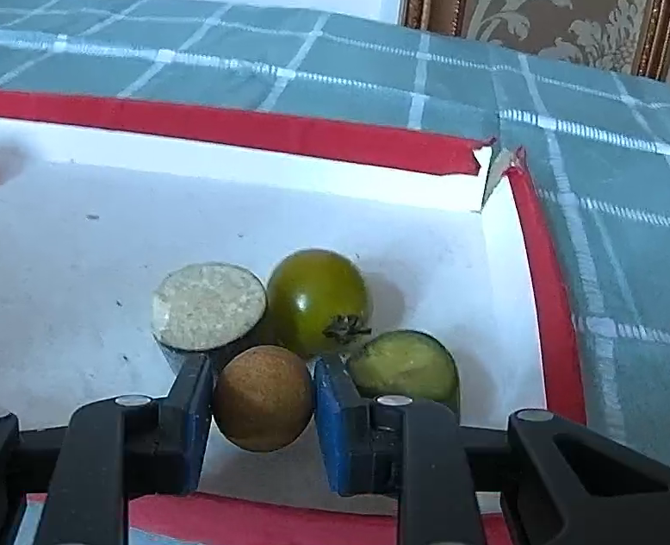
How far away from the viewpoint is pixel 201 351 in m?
0.168

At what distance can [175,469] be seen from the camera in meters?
0.091

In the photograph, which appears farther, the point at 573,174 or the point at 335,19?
the point at 335,19

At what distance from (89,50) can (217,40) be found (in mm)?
98

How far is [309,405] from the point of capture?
0.425ft

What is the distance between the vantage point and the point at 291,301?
19.5 centimetres

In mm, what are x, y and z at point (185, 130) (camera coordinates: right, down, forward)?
(-67, -64, 282)

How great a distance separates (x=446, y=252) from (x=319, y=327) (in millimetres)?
90

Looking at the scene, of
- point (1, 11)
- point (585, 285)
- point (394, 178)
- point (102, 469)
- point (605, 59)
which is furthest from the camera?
point (605, 59)

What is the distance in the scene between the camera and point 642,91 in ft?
1.631

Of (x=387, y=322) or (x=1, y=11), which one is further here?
(x=1, y=11)

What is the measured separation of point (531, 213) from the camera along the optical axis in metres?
0.240

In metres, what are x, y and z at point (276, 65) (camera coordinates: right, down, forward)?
(-0.039, -0.144, 0.433)

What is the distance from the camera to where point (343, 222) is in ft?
0.899

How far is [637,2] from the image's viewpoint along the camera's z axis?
759mm

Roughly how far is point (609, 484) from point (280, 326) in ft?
0.425

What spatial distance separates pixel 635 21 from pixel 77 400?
86.2 centimetres

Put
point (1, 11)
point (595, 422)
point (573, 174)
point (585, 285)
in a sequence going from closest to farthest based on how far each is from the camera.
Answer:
point (595, 422) < point (585, 285) < point (573, 174) < point (1, 11)

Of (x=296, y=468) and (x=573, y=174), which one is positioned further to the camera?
(x=573, y=174)

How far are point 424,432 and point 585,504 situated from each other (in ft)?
0.088

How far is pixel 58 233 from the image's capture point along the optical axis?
0.801ft

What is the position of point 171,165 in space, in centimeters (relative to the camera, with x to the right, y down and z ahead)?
(-7.5, -4.9, 28.7)

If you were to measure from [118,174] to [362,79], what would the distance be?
0.206 m
